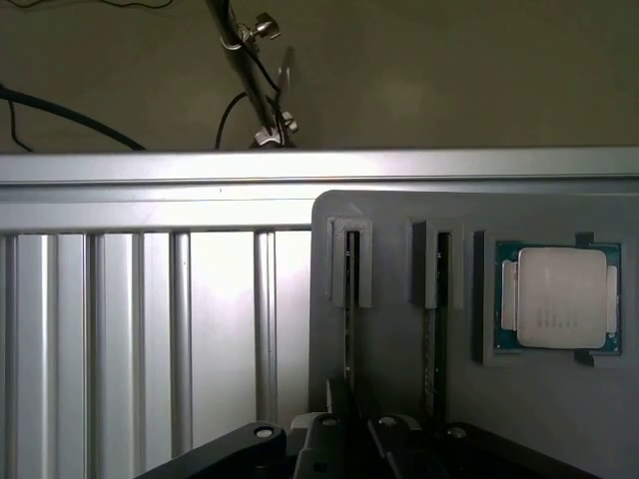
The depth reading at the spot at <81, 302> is 18.2 cm.
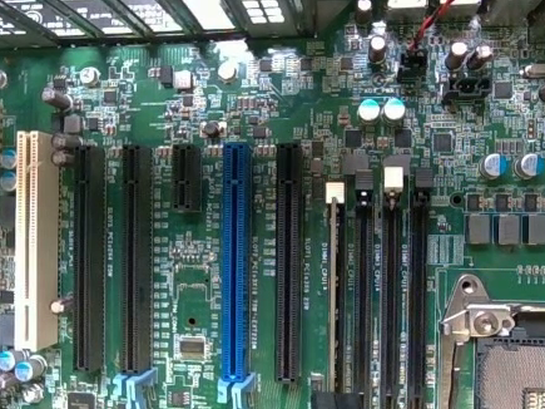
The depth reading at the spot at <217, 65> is 20.1 cm.
